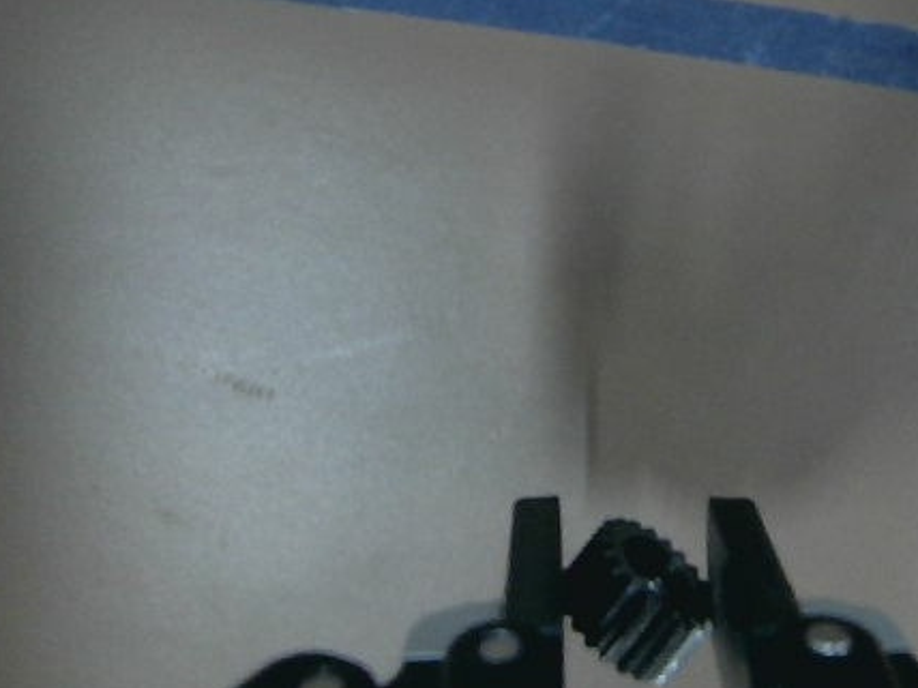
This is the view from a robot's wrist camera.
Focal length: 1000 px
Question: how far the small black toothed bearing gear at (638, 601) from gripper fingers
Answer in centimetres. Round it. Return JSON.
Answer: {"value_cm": 2}

